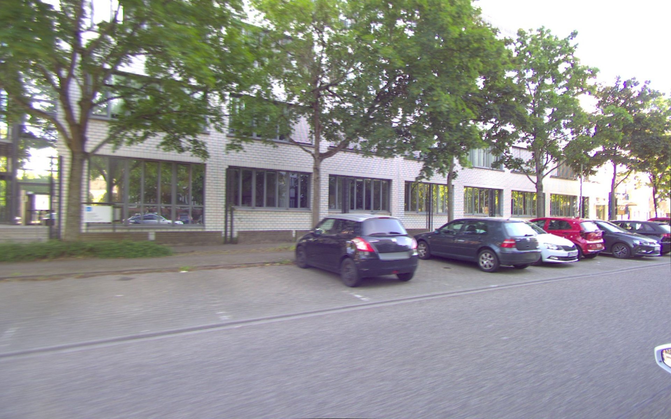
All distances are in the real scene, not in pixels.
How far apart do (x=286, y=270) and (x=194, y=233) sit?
646 cm

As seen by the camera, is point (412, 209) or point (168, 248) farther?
point (412, 209)

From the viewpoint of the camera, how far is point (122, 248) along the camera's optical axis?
963 centimetres

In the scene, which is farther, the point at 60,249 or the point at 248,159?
the point at 248,159

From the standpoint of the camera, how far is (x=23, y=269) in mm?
7238

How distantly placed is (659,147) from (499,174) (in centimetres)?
970

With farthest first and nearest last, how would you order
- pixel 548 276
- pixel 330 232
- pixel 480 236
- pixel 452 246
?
1. pixel 452 246
2. pixel 480 236
3. pixel 548 276
4. pixel 330 232

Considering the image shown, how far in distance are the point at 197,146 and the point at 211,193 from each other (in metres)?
3.16

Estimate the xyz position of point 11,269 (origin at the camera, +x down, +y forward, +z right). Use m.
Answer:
(1.16, 7.23, -6.85)

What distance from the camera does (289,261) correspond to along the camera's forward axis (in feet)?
32.6

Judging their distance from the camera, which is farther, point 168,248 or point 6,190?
point 6,190

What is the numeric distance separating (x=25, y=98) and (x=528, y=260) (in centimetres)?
1692

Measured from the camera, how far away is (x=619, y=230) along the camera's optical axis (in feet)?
44.2

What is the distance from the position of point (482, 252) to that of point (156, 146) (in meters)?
14.0

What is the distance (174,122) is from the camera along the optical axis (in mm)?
14040

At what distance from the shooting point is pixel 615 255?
13.4m

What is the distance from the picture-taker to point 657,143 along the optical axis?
2204 centimetres

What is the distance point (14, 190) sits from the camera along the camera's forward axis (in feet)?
47.7

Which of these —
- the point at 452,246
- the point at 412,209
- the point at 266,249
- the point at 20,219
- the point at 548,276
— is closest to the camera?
the point at 548,276

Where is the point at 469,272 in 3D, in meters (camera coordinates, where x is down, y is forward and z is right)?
(1.54, 9.05, 3.45)

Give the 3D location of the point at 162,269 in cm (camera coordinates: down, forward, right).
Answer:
(132, 825, -420)

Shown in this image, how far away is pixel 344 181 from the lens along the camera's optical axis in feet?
55.9

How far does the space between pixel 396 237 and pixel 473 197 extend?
83.7 feet
